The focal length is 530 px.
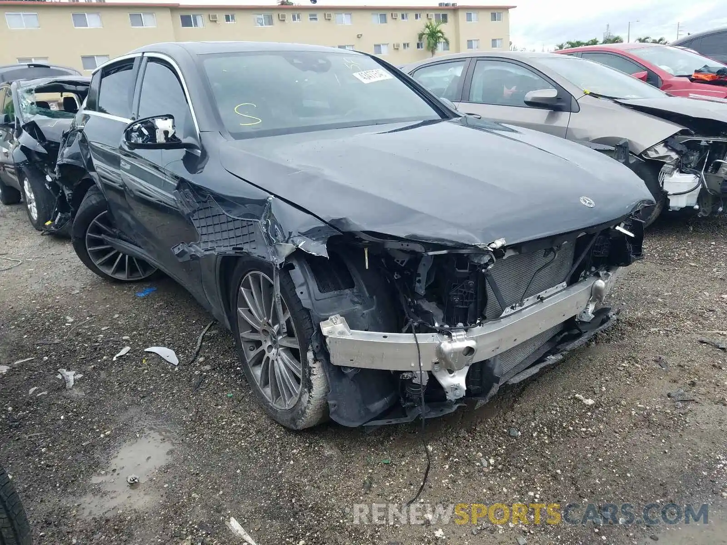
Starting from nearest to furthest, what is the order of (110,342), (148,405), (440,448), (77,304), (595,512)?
(595,512) < (440,448) < (148,405) < (110,342) < (77,304)

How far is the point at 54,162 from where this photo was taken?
238 inches

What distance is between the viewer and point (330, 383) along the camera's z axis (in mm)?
2234

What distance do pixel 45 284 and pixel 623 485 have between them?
495 centimetres

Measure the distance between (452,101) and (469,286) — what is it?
4.38 metres

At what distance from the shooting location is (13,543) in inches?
68.6

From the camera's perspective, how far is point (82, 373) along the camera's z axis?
332cm

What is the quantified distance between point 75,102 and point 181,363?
4980mm

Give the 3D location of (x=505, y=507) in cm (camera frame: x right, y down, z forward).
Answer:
(57, 94, 212)

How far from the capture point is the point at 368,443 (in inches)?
99.5

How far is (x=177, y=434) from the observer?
2684mm

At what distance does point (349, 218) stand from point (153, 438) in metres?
1.59

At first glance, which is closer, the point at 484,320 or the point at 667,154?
the point at 484,320

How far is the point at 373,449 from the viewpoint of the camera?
97.8 inches

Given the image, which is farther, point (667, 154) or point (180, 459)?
point (667, 154)

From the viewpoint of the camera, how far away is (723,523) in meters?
1.98

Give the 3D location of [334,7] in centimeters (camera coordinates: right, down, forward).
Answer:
(-215, -1983, 3950)

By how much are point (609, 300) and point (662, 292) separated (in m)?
0.48

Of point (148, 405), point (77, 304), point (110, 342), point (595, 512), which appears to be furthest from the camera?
point (77, 304)

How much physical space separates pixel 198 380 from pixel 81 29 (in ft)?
121

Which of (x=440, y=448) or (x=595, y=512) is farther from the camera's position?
(x=440, y=448)

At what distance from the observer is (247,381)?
2967 millimetres

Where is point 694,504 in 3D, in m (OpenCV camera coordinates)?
(1.30, 0.91, 2.07)
